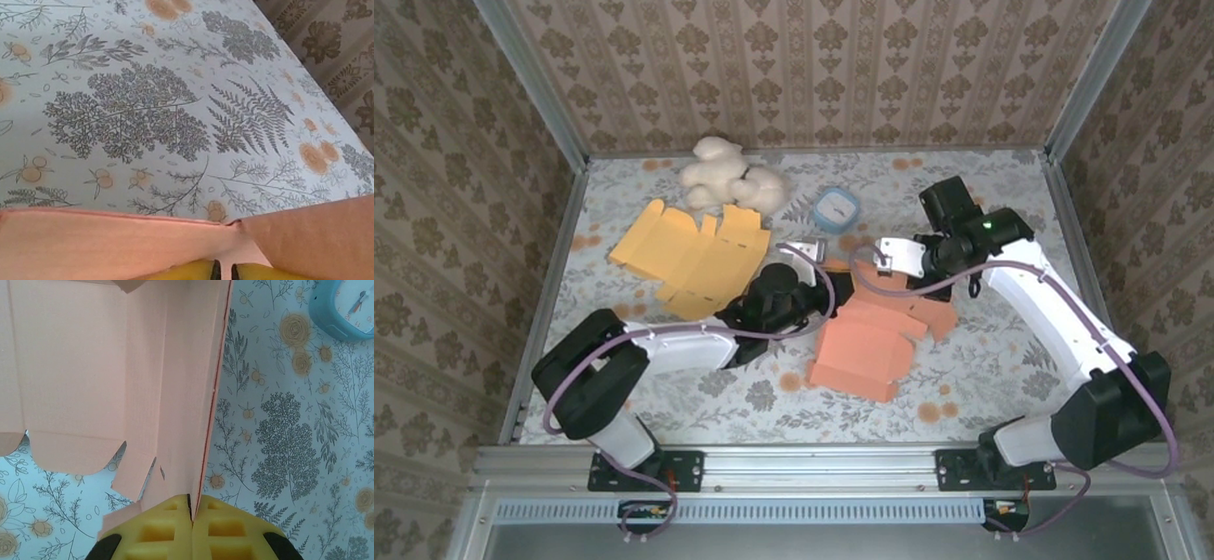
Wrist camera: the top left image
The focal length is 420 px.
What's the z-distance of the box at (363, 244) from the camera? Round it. approx. 7 cm
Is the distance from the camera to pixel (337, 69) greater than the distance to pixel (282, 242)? yes
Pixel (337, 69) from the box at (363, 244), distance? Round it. approx. 60 cm
